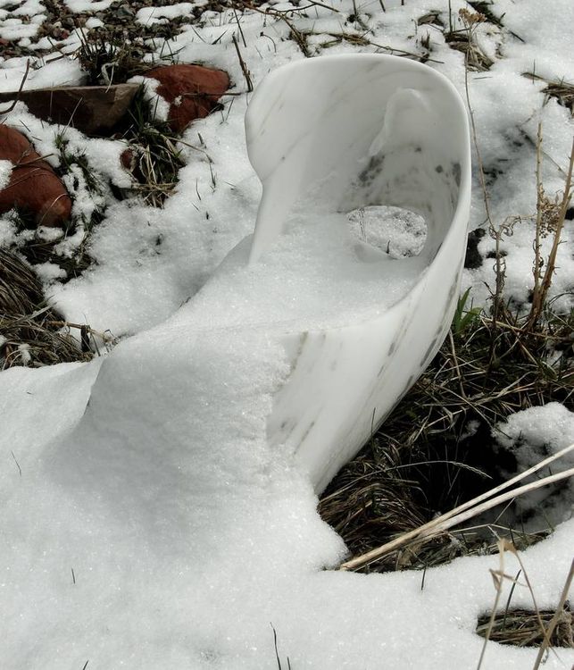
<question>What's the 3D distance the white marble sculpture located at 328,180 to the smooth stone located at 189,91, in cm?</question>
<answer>~50.1 cm.</answer>
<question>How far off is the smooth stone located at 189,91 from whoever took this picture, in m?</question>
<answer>~1.958 m.</answer>
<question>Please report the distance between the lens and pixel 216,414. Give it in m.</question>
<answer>~1.283 m.</answer>
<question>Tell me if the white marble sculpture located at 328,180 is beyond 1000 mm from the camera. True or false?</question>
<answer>True.</answer>
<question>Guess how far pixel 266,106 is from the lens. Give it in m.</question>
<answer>~1.457 m.</answer>
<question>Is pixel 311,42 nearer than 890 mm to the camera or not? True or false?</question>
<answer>False.</answer>
